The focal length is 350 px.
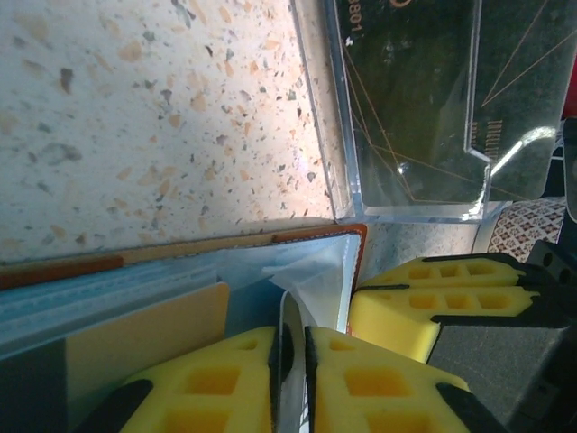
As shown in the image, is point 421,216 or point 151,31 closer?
point 151,31

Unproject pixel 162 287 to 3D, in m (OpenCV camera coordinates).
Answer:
(-0.026, 0.015, 0.073)

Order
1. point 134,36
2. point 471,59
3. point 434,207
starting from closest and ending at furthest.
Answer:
point 134,36
point 471,59
point 434,207

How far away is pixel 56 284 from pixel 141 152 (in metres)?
0.028

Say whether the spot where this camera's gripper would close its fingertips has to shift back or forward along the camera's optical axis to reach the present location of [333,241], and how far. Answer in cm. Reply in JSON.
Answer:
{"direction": "forward", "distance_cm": 3.4}

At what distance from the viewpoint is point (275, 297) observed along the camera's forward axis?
10.3 cm

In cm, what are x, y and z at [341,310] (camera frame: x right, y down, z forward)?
(2.1, 3.8, 14.1)

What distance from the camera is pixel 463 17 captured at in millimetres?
84

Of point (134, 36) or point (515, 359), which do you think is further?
point (515, 359)

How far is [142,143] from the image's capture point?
0.223 ft

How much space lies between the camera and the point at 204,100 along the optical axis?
0.076 meters

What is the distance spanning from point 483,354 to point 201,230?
0.320 ft

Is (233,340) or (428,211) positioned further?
(428,211)

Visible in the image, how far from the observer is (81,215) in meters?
0.062

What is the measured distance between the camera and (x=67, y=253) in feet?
0.204

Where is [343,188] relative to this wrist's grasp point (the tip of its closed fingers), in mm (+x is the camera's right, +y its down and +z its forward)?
(19, -44, 33)

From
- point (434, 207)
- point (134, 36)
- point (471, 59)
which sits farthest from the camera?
point (434, 207)

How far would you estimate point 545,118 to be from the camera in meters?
0.087

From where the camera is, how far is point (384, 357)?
0.234 ft

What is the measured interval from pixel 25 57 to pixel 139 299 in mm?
44

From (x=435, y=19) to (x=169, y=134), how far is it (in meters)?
0.070

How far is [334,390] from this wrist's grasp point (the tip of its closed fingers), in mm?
34

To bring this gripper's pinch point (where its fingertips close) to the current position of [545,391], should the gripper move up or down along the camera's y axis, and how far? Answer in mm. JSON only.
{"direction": "down", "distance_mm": 24}

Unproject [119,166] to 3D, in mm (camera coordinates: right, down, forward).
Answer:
(-32, -9, 66)

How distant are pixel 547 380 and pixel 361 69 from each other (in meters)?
0.116

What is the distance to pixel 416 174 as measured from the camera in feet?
0.349
